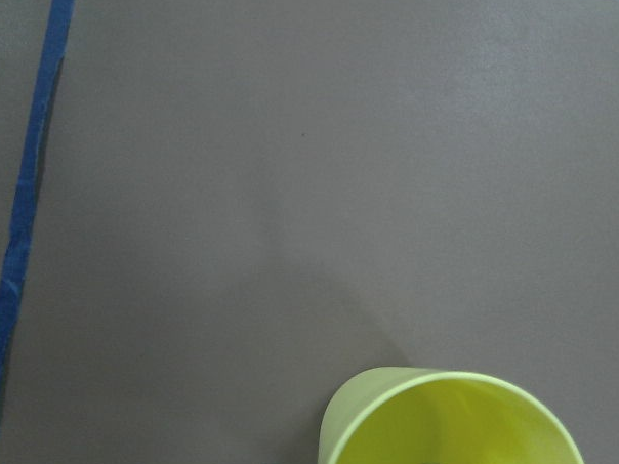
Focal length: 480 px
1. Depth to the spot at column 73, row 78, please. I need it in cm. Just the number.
21.8
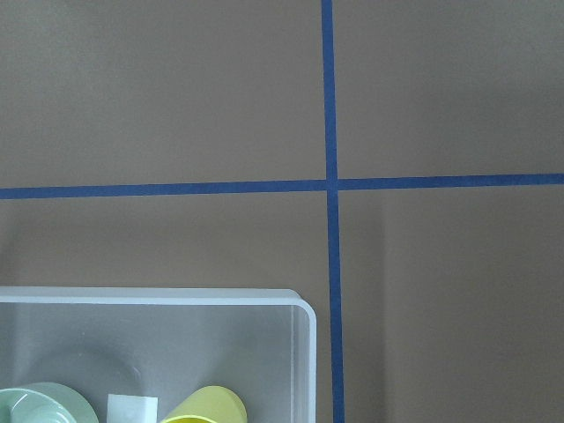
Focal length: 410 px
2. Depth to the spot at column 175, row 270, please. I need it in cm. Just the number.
37.0
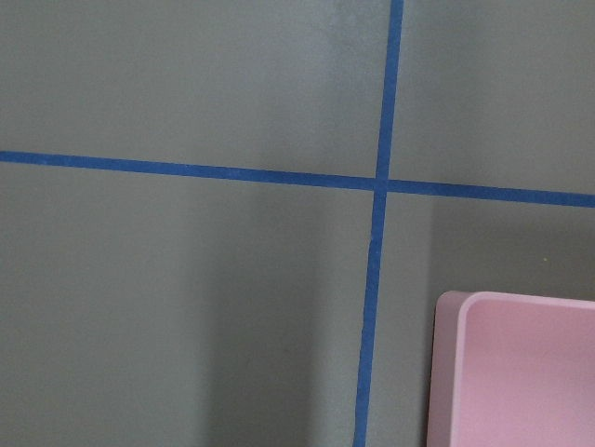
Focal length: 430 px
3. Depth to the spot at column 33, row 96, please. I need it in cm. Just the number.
38.0
